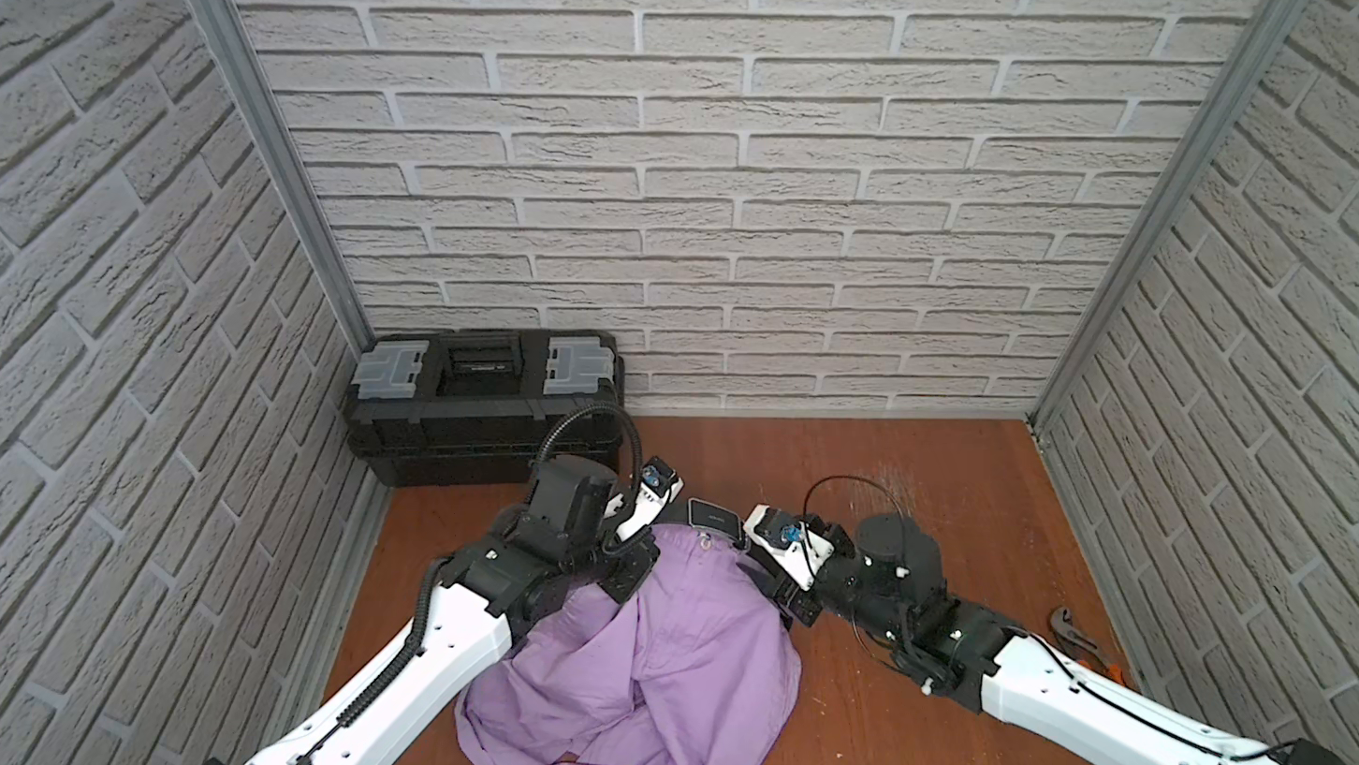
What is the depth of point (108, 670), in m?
0.65
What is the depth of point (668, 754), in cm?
80.9
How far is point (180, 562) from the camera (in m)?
0.74
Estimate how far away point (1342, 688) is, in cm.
69.5
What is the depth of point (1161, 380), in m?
0.96
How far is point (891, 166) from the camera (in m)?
0.92
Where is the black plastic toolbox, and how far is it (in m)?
(421, 409), 0.998 m
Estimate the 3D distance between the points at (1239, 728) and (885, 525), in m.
0.61
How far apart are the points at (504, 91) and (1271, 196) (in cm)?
92.3
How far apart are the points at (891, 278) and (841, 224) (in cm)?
13.5
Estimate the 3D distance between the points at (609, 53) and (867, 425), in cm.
71.7
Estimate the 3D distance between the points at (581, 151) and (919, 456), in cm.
72.4
